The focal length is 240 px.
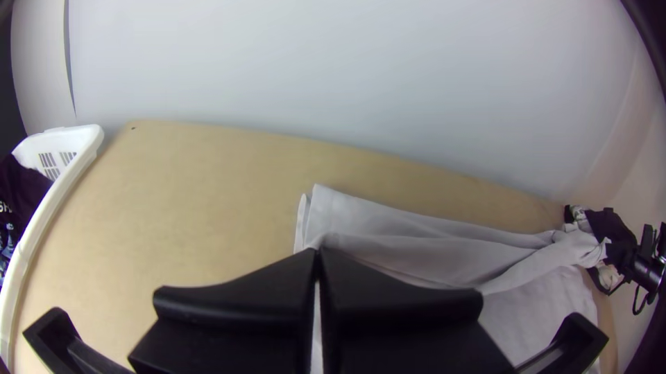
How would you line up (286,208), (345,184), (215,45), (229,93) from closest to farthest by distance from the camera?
(286,208)
(345,184)
(215,45)
(229,93)

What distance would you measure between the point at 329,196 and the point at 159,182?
19.0 centimetres

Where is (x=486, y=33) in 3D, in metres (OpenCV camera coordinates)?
(0.309, -0.287, 0.277)

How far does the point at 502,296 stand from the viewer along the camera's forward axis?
20.9 cm

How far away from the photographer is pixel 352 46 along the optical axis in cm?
33.2

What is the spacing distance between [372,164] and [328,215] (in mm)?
129

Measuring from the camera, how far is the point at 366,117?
0.423 meters

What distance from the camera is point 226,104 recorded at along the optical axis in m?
0.406

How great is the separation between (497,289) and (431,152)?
0.330 meters

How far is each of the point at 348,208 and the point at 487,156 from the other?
456 mm

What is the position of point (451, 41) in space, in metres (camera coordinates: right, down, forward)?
(0.233, -0.259, 0.304)

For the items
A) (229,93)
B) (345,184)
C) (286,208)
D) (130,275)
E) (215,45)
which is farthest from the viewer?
(229,93)

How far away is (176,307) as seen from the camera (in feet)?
0.120

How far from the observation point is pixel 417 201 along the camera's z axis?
291 millimetres

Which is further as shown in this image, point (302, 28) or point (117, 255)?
point (302, 28)

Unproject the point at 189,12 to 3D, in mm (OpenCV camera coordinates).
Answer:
(-218, -307, 280)

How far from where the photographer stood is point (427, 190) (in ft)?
1.031

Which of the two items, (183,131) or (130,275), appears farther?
(183,131)

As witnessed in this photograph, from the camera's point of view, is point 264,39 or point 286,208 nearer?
point 286,208

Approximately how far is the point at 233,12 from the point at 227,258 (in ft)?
1.204

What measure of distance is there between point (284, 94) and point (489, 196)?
414 mm

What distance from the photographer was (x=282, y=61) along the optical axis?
355 millimetres

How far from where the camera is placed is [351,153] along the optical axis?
335mm
